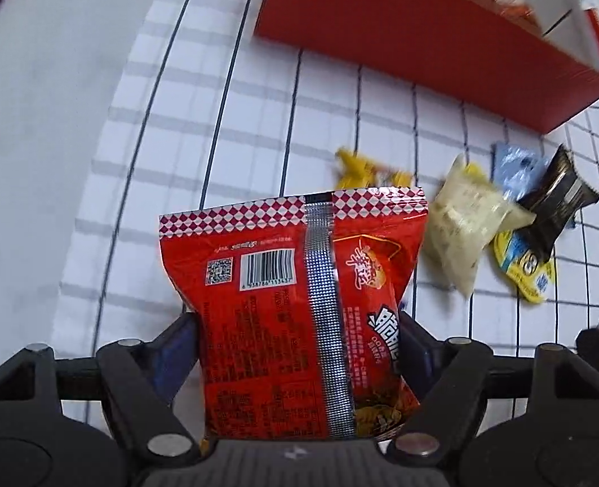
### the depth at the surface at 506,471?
51mm

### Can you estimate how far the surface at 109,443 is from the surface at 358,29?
276mm

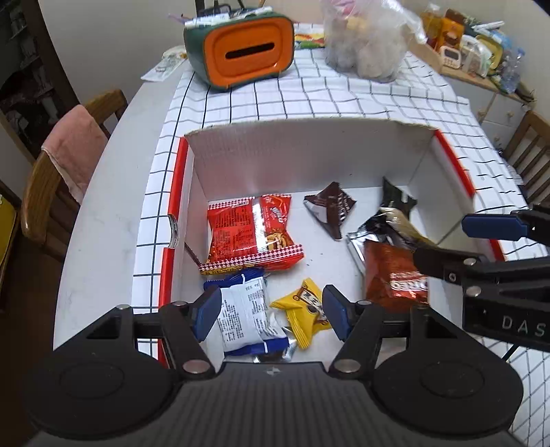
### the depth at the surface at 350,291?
252mm

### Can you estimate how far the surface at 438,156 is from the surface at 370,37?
331mm

